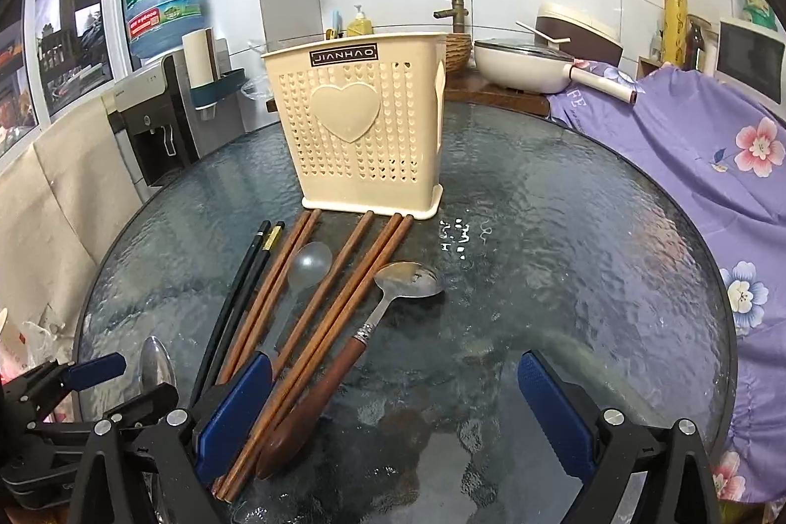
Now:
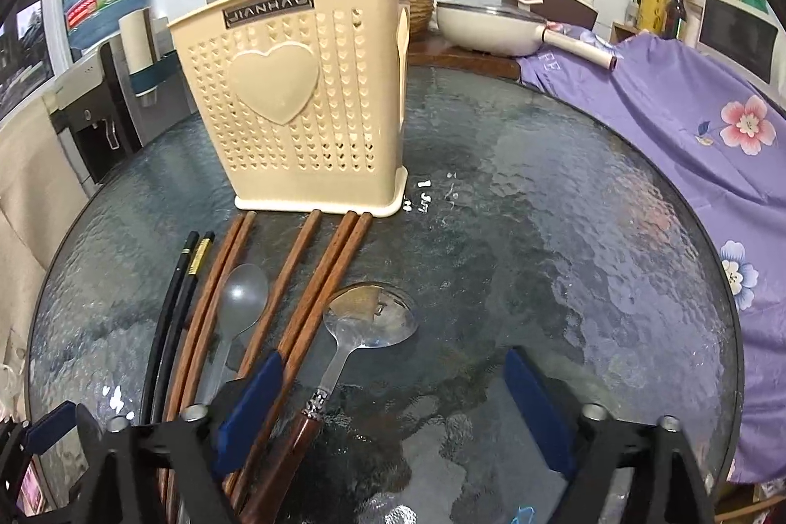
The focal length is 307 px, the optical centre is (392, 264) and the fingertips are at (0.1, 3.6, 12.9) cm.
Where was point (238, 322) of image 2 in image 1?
[306, 281]
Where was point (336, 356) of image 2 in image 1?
[382, 301]
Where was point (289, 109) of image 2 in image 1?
[356, 131]
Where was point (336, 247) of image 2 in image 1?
[385, 237]
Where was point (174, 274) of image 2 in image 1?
[249, 250]
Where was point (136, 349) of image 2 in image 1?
[206, 305]
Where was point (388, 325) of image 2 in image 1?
[421, 287]
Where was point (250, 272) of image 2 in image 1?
[318, 247]
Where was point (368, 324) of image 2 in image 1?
[407, 284]
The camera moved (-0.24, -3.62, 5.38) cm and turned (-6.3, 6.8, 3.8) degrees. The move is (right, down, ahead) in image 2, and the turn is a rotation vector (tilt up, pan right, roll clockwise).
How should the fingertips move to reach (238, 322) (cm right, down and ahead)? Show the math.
Match in image 1: (306, 281)
Lens distortion: large, but it mostly cancels out here
Corrected for the turn = (306, 281) rotated by (6.3, -6.8, -3.8) degrees = (266, 254)
Shift in y = 254 - 322 = -68 px
Pixels from centre = 254 - 264 = -10 px
Depth = (focal length * move down - pixels from centre * move ahead) / shift = (307 * (-3.62) - (-10) * 5.38) / (-68) = (-1111.34 - (-53.8)) / (-68) = -1057.54 / (-68) = 15.6 cm
Right of the camera ~ -8.7 cm
Down from the camera ~ 3.3 cm
From the fingertips = (right, down, depth) - fingertips = (-8.7, 3.3, 15.6) - (0.1, 3.6, 12.9) = (-8.8, -0.3, 2.7) cm
Between the fingers? no
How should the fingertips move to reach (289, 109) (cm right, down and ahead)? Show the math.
Match in image 1: (356, 131)
Lens distortion: too large to triangulate
Depth by eye ~ 15.2 cm
Right of the camera ~ -5.9 cm
Down from the camera ~ -8.8 cm
From the fingertips = (right, down, depth) - fingertips = (-5.9, -8.8, 15.2) - (0.1, 3.6, 12.9) = (-6.0, -12.4, 2.3) cm
Between the fingers? no
